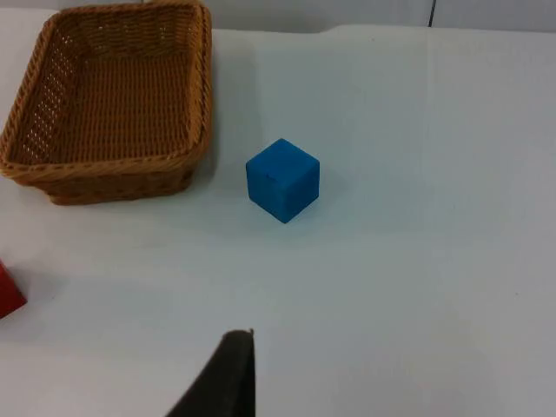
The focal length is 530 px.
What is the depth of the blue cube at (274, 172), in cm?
51.6
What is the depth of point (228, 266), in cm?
47.2
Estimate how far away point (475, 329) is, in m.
0.42
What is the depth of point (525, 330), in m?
0.42
